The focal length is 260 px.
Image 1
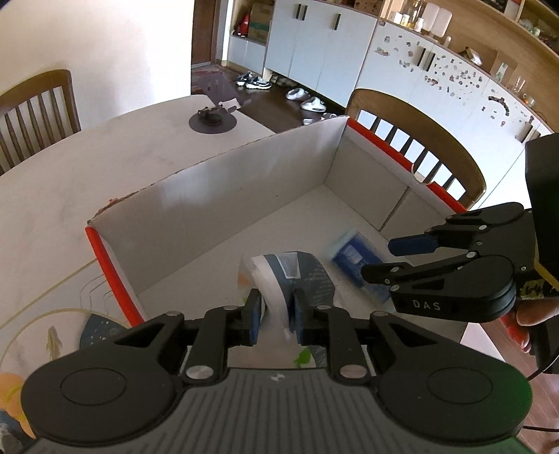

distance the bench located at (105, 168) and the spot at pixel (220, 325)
about 34.3 centimetres
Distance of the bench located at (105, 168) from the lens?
about 30.8 centimetres
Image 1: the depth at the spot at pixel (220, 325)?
about 8.4 centimetres
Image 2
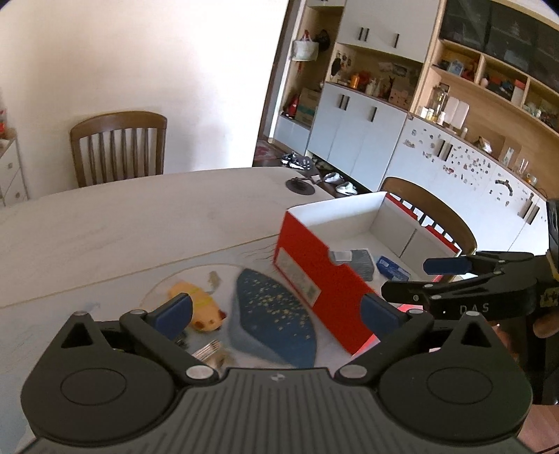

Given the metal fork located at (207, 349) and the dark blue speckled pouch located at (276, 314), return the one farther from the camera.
the dark blue speckled pouch
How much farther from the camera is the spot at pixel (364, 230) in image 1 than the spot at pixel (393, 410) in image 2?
27.2 centimetres
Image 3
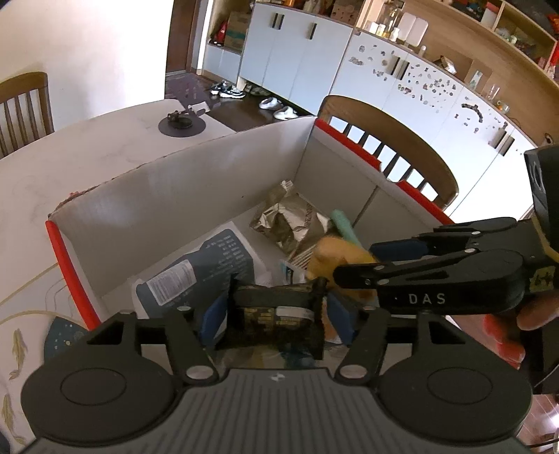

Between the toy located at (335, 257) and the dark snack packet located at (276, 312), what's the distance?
about 8.9 centimetres
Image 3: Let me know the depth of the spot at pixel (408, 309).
about 12.7 centimetres
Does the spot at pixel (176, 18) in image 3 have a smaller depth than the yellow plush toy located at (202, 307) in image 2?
no
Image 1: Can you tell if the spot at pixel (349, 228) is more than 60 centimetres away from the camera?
no
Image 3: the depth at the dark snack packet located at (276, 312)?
about 13.9 centimetres
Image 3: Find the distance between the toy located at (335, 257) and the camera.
about 21.0 centimetres
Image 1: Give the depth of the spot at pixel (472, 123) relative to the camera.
about 117.4 centimetres
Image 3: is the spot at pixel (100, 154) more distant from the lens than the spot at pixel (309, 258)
yes
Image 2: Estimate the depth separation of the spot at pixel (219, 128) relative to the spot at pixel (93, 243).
about 90.2 centimetres
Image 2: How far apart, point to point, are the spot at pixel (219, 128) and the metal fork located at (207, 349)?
about 123.4 centimetres
